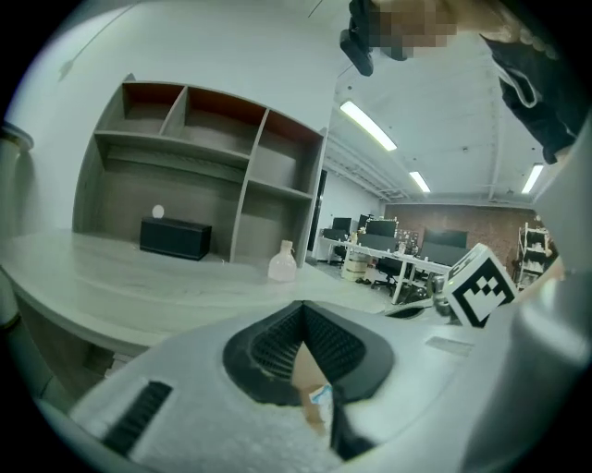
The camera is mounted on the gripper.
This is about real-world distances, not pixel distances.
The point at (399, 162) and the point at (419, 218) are 2.59 m apart.
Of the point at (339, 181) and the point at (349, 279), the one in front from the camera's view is the point at (349, 279).
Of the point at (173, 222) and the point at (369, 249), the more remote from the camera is the point at (369, 249).
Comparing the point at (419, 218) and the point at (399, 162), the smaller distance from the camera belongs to the point at (399, 162).
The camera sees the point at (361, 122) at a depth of 1.47 m.
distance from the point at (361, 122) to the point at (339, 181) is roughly 2.49 m
